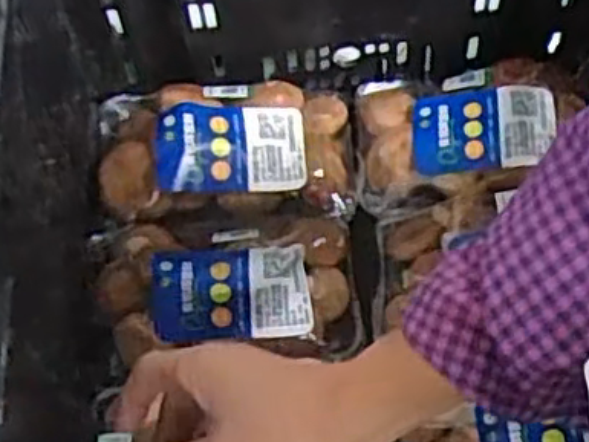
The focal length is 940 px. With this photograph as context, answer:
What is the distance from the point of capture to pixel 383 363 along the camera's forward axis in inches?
16.24

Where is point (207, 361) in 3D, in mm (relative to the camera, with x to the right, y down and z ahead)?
(-43, 71, 475)

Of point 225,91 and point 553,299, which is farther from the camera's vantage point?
point 225,91

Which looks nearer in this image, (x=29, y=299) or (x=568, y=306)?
(x=568, y=306)

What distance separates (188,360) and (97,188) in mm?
223

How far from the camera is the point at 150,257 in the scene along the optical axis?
1.993 ft

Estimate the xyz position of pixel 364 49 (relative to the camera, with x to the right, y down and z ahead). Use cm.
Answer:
(5.2, -12.6, 70.0)

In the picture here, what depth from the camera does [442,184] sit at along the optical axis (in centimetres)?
66.0

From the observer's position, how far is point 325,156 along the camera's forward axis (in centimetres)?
67.6

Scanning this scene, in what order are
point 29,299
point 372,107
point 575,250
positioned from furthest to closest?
point 372,107 → point 29,299 → point 575,250

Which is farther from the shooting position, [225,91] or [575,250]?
[225,91]

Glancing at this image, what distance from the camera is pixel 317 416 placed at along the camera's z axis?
43.4 cm

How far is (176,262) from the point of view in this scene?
60.2cm

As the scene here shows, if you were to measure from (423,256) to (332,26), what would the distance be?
0.181 metres

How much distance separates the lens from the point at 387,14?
668 millimetres

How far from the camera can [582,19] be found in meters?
0.682

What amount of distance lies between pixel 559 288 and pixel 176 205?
35.6 cm

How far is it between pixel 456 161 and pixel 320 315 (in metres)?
0.144

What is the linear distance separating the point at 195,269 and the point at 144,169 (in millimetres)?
103

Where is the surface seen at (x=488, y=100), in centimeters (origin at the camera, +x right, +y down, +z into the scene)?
(13.6, -8.5, 65.6)

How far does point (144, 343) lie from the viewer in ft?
1.924

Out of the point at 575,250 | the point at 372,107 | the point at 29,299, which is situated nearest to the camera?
the point at 575,250

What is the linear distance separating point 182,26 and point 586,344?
1.359ft
